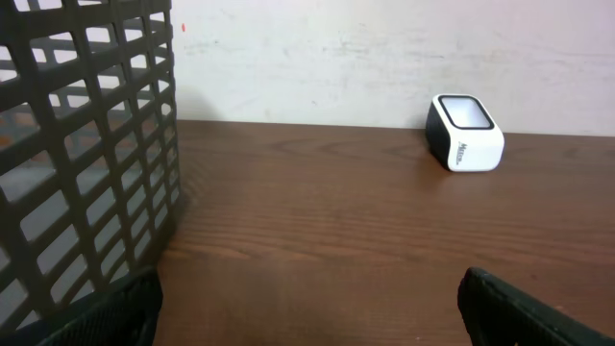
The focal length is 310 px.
Let me know whether point <382, 210> is farther from the camera than 58 cm.

No

From the camera's point of view, which is nearer: point <539, 304> or point <570, 73>?

Point <539, 304>

Point <311, 111> and point <290, 15>: which one is nearer to the camera?

Point <290, 15>

how far between point <290, 15> and point <539, 304>

53.0 cm

